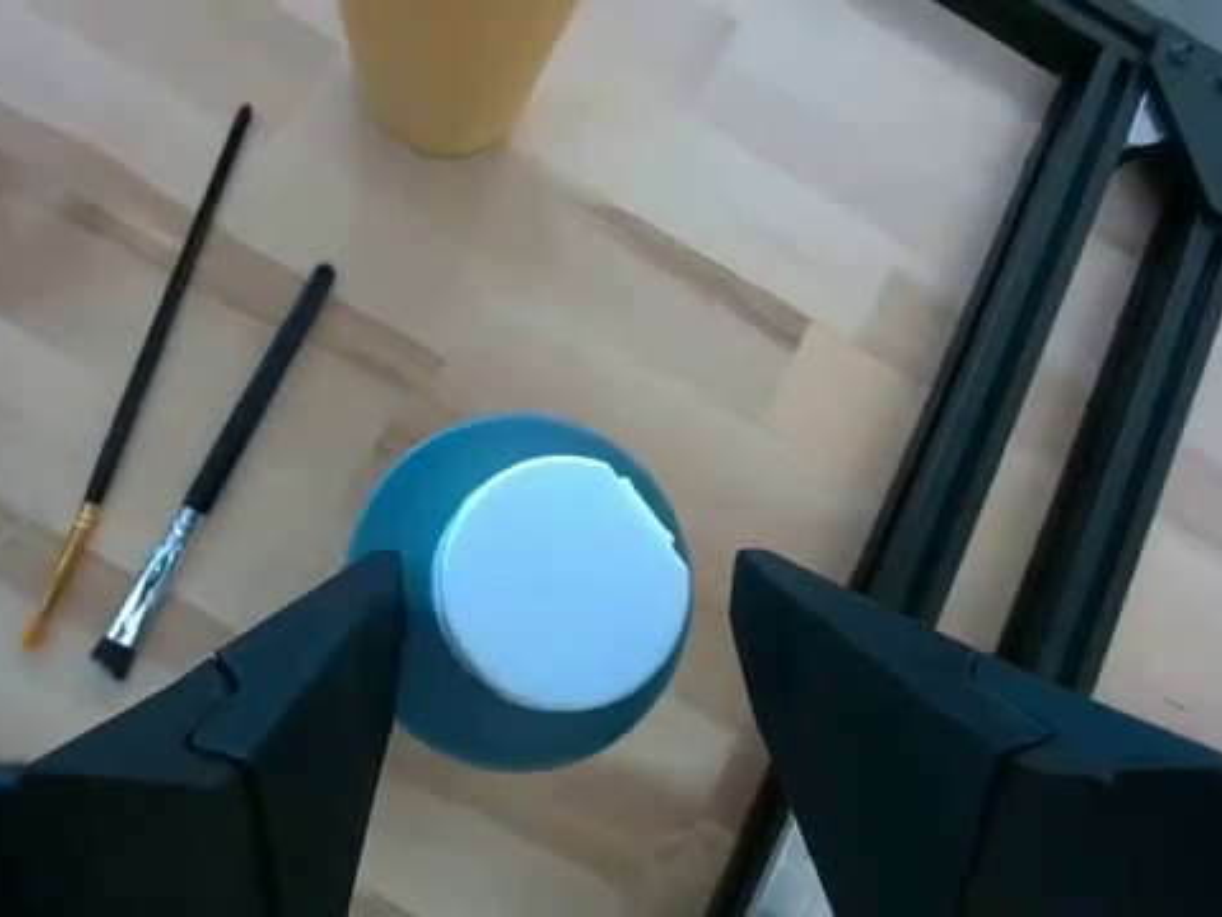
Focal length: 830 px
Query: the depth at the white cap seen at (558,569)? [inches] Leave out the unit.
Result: 3.7
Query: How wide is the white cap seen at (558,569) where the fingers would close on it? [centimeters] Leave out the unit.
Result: 2.8
